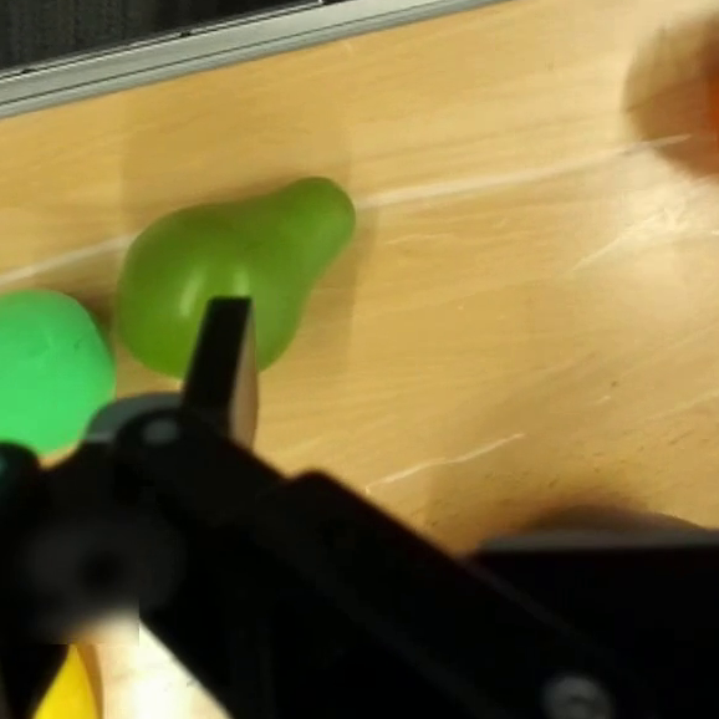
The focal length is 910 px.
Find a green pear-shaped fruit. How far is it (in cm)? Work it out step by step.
Location: (251, 248)
Endpoints: (113, 316), (331, 261)
Size in the image = √((331 - 113)² + (316 - 261)²) = 225 px
True size ≈ 8.1 cm
Depth = focal length · true size / size in the image = 910 · 8.1 / 225 = 32.8 cm
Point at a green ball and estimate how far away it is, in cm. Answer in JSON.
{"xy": [24, 360], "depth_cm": 30.1}
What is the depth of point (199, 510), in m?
0.09
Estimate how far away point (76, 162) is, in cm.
34.4
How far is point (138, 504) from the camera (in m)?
0.10
